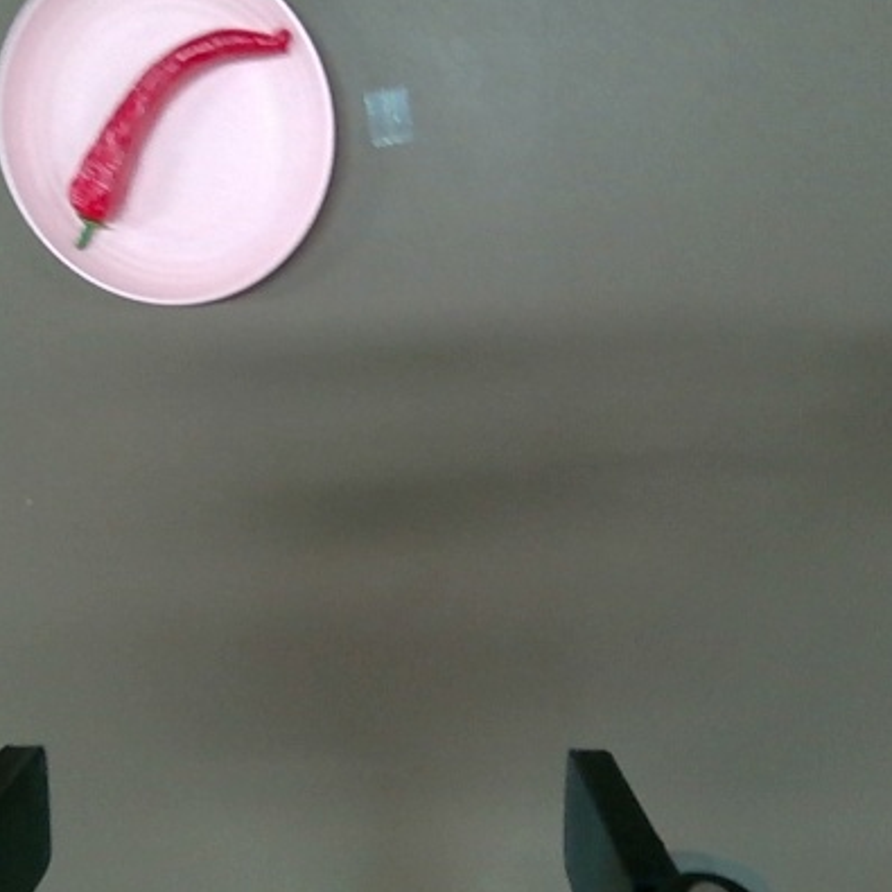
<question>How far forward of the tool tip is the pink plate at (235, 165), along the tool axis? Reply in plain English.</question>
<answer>The fingertips would draw level with the pink plate at (235, 165) after a forward move of 375 millimeters.</answer>
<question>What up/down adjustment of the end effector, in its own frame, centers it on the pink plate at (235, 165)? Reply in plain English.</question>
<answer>In the gripper frame, the vertical correction needed to align with the pink plate at (235, 165) is 191 millimeters up.</answer>
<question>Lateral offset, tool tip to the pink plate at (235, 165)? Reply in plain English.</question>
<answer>Compared with the fingertips, the pink plate at (235, 165) sits off to the side by 68 millimeters to the left.</answer>
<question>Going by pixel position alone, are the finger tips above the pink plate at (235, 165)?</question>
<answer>No.</answer>
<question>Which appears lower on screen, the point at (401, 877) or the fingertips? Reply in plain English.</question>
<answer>The point at (401, 877) is lower in the camera image.</answer>
